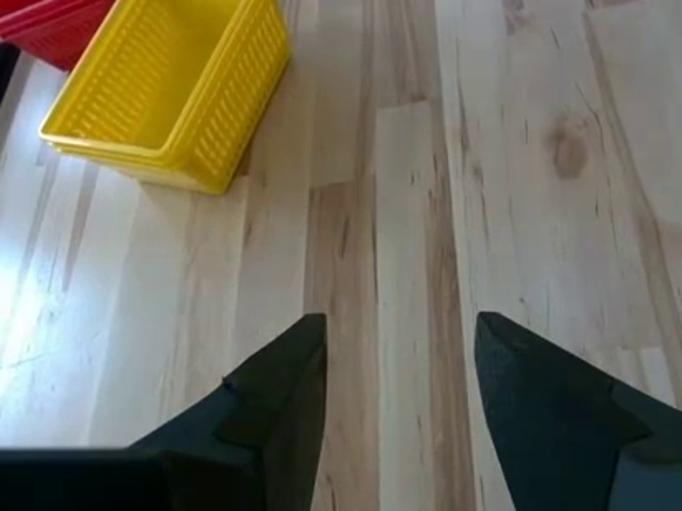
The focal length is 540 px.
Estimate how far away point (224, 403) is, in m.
0.067
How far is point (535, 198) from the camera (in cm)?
29.2
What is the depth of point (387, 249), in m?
0.309
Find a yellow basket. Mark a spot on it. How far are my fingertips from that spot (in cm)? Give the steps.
Where the fingertips would meet: at (409, 341), depth ≈ 11.0 cm
Yellow basket: at (165, 95), depth ≈ 41.4 cm
Ahead = object depth - fingertip depth = 41.4 - 11.0 = 30.4 cm
Right of the fingertips ≈ -16.0 cm
Down from the fingertips ≈ -13.7 cm
Total distance = √(ahead² + right² + down²) = √(30.4² + (-16.0)² + (-13.7)²) = 37.0 cm
